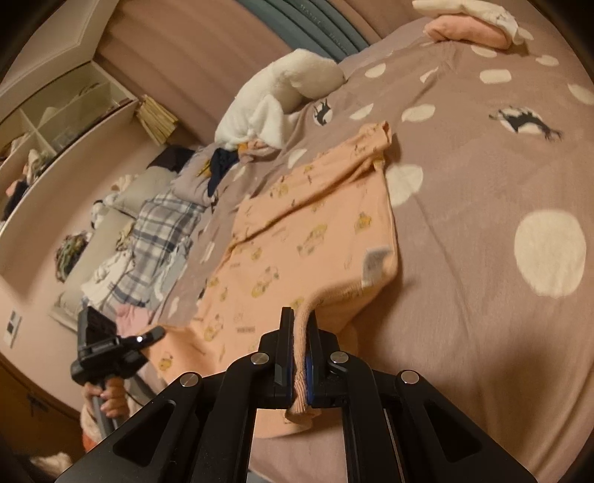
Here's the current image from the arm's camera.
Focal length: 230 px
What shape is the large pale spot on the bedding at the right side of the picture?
The large pale spot is roughly oval.

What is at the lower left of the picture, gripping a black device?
A person's hand

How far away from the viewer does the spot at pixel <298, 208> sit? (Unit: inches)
13.5 in

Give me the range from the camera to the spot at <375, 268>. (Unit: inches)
5.6 in

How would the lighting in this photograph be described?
Dim, warm indoor lighting

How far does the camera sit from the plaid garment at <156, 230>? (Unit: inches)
33.6 in

